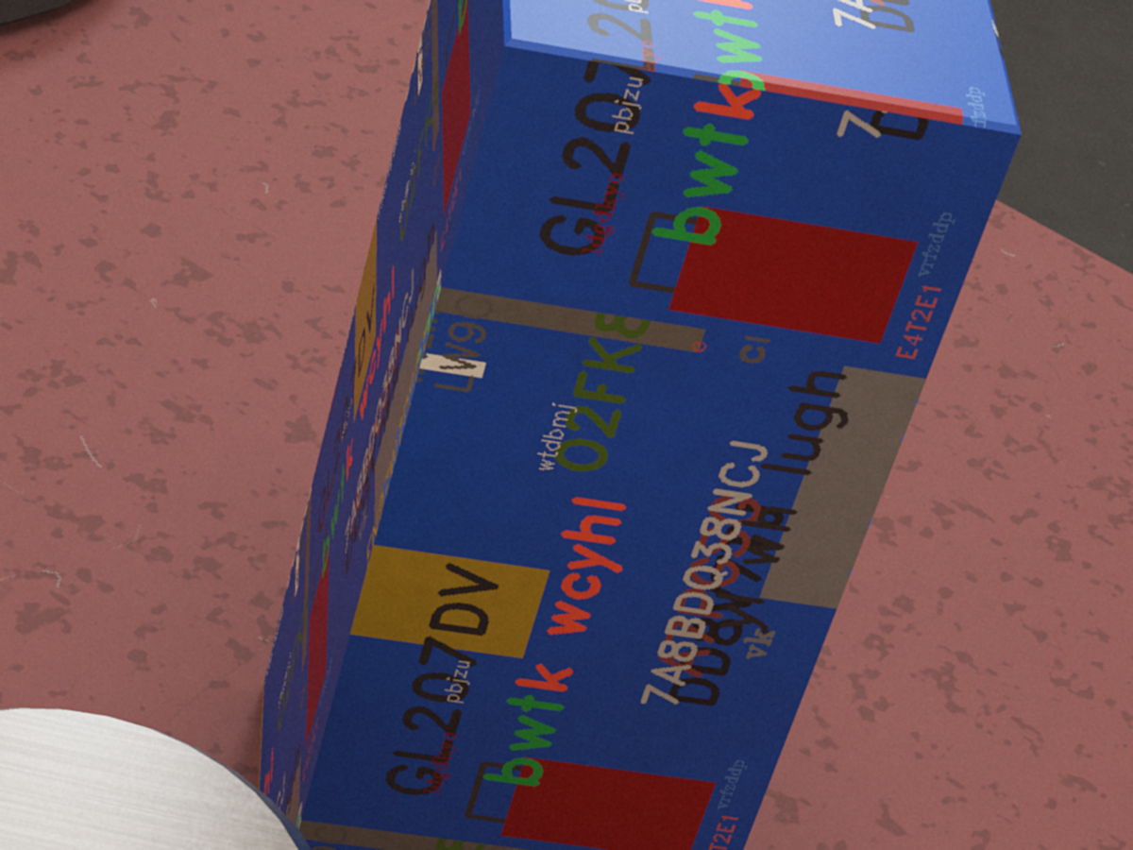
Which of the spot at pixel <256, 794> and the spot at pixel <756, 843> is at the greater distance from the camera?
The spot at pixel <756, 843>
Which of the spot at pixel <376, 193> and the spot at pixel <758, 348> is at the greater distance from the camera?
The spot at pixel <376, 193>
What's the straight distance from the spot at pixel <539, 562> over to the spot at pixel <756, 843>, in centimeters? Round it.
14 centimetres
